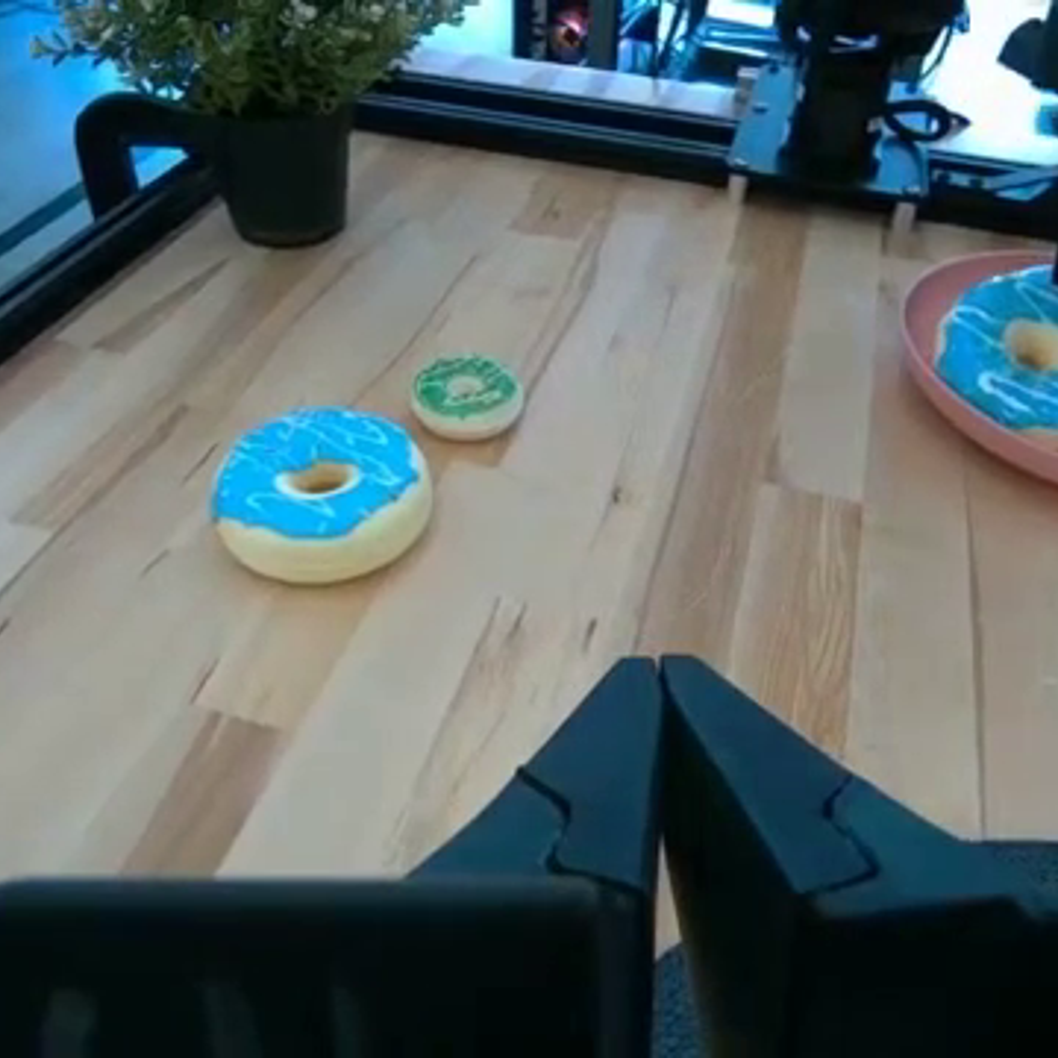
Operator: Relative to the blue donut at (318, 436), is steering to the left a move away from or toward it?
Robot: toward
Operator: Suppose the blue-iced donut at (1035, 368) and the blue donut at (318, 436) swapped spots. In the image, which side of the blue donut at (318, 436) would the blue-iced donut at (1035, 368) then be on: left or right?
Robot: left
